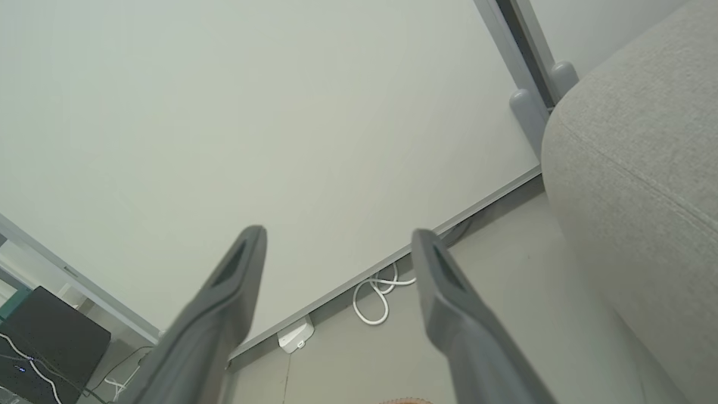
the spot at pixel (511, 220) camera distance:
80.9 centimetres
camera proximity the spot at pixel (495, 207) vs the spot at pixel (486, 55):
the spot at pixel (486, 55)
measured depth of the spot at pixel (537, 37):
64.4 centimetres
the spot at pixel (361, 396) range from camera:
69.7 centimetres
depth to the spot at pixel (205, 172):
70.6 centimetres
